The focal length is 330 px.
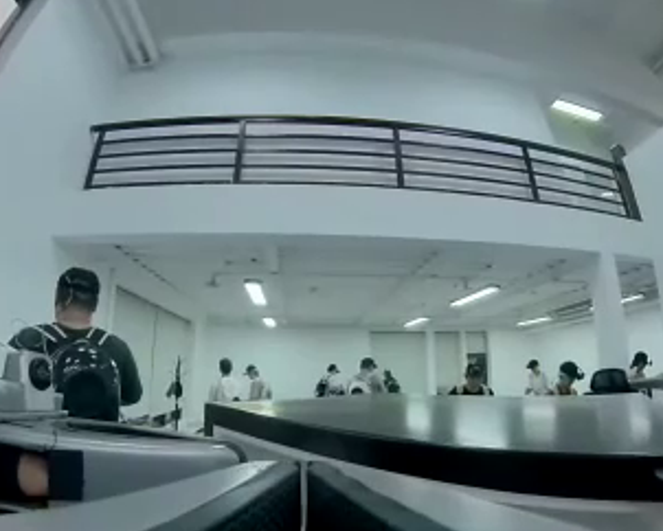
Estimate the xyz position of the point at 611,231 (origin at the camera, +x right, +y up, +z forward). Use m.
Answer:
(3.074, 0.439, 3.116)

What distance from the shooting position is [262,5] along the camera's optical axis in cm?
317.3

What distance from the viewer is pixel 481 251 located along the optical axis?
3219 millimetres

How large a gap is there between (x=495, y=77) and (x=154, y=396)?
667.6 cm

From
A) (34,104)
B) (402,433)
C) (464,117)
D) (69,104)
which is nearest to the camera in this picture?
(402,433)

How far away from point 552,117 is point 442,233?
281.4 cm

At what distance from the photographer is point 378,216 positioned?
115.11 inches

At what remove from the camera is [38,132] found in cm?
223.0

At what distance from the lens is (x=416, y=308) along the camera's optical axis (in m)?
4.937

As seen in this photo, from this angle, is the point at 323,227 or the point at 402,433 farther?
the point at 323,227

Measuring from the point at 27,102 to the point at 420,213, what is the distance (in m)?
3.570

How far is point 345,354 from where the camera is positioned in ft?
16.692

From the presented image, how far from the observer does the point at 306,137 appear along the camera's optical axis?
3.244 metres

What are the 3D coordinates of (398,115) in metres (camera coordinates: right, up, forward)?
(0.723, 1.612, 3.435)

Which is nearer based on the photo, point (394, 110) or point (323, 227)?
point (323, 227)

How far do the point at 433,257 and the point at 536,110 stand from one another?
7.848 ft

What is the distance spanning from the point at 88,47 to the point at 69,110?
0.800m

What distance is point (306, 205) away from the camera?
289.2 centimetres

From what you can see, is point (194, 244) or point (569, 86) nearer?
point (194, 244)

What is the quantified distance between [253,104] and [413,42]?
2024mm

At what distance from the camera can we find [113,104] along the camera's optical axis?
10.606ft

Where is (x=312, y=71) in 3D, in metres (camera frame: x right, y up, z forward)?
(-0.184, 2.204, 3.531)

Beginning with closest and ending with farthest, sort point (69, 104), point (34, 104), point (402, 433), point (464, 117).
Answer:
point (402, 433) < point (34, 104) < point (69, 104) < point (464, 117)
